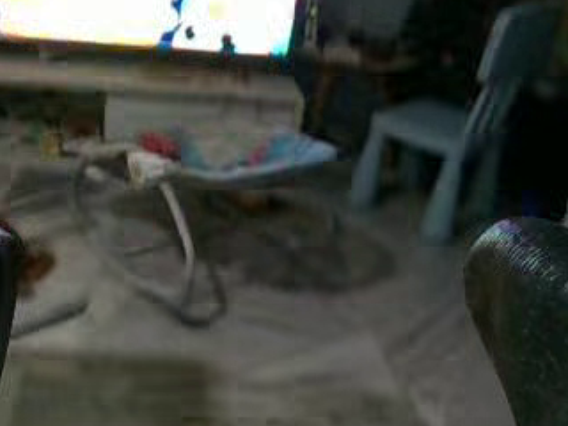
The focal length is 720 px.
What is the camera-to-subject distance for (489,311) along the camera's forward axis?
0.105 metres

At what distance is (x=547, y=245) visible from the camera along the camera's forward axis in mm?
95

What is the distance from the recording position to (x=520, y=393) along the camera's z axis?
0.315 feet

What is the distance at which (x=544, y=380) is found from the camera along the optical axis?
8.9 centimetres

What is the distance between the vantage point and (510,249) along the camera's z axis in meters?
0.099
